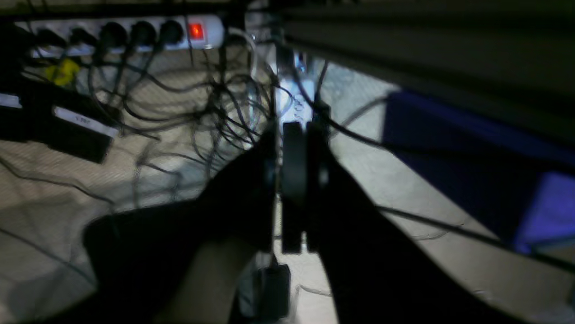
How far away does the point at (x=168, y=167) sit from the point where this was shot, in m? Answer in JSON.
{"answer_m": 0.306}
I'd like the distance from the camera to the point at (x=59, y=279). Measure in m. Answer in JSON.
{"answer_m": 0.326}
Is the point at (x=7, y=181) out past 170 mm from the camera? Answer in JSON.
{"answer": true}
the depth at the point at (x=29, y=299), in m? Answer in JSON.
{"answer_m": 0.330}
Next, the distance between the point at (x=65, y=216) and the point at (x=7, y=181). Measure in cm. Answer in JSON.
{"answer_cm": 5.6}
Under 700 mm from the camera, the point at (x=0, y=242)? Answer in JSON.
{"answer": true}
